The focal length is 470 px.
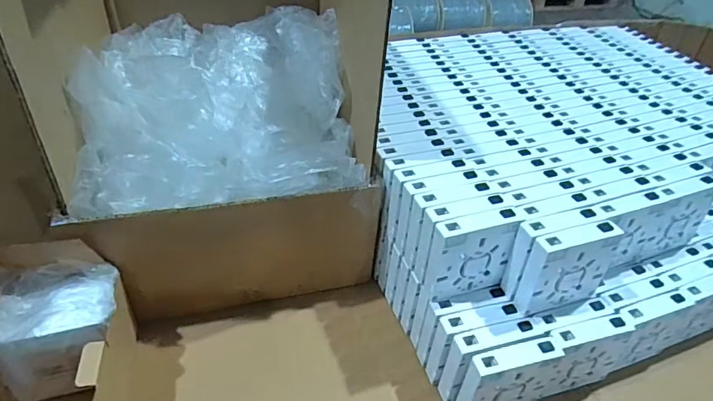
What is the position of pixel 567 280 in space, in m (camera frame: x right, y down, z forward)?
(0.198, 0.076, 0.442)

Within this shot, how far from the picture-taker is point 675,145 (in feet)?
1.81

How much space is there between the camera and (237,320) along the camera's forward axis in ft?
1.75

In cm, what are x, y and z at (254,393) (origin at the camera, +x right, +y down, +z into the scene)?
(-10.1, 19.0, 47.2)

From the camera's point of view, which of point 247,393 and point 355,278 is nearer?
point 247,393

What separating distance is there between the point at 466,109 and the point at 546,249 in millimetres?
245

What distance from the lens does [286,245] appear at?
50.3 centimetres

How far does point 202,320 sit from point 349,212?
0.664ft

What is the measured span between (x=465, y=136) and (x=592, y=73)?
30.7 cm

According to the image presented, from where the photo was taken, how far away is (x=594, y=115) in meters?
0.60

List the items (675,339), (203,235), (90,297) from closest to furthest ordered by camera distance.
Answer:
(90,297) → (203,235) → (675,339)

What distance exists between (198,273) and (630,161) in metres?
0.49

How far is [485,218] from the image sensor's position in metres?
0.43

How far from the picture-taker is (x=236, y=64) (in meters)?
0.54

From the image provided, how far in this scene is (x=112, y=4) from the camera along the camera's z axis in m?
0.58

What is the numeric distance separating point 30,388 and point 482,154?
48.2 centimetres

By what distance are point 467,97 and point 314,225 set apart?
0.919 ft

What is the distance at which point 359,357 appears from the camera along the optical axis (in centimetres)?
50.3

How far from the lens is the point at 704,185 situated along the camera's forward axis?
489 millimetres

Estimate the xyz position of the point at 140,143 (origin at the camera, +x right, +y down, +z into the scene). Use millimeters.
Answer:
(-203, -54, 448)

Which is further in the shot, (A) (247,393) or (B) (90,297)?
(A) (247,393)

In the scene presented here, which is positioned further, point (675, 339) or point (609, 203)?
point (675, 339)

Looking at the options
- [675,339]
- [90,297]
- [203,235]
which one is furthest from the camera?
[675,339]
